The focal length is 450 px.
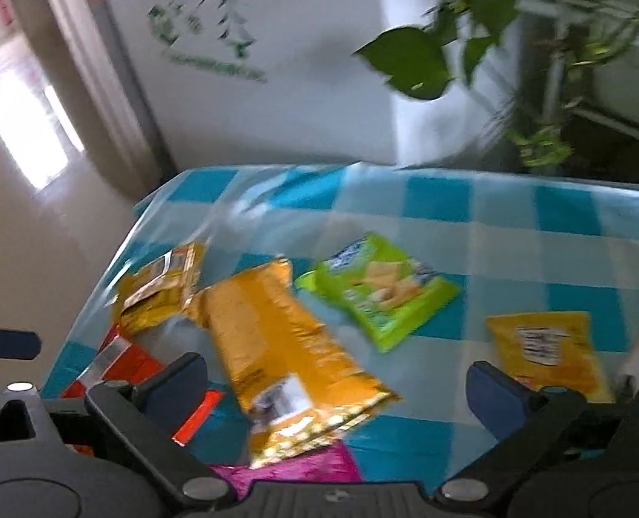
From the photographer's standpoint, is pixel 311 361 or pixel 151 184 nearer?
pixel 311 361

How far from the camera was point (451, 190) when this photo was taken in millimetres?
356

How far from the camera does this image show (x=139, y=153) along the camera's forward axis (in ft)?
2.562

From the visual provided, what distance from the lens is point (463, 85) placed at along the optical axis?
40.0 cm

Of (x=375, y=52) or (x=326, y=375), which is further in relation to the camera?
(x=375, y=52)

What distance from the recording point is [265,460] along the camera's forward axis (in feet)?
0.660

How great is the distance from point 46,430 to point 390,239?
0.936 feet

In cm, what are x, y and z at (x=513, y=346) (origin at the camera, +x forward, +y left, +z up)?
(23.2, -10.8, -5.0)

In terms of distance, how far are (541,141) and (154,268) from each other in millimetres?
290

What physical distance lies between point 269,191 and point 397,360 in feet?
0.645

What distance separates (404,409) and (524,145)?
0.615 feet

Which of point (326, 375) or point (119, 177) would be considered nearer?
point (326, 375)

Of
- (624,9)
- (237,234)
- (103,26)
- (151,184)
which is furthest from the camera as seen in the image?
(151,184)

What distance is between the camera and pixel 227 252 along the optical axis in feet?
1.117

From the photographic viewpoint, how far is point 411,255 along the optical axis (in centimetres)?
31.4

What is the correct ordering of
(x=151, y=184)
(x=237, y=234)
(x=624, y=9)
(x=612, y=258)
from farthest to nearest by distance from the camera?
(x=151, y=184)
(x=237, y=234)
(x=612, y=258)
(x=624, y=9)

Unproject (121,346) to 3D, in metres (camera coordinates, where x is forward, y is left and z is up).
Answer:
(0.260, 0.125, -0.055)

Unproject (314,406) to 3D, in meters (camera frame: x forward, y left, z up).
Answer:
(0.206, 0.003, -0.070)

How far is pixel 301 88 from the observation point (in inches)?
15.42

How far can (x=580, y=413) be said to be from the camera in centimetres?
7.1

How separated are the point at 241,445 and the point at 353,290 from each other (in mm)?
116

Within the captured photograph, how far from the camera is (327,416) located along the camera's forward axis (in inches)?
8.13

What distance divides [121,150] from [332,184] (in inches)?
21.24
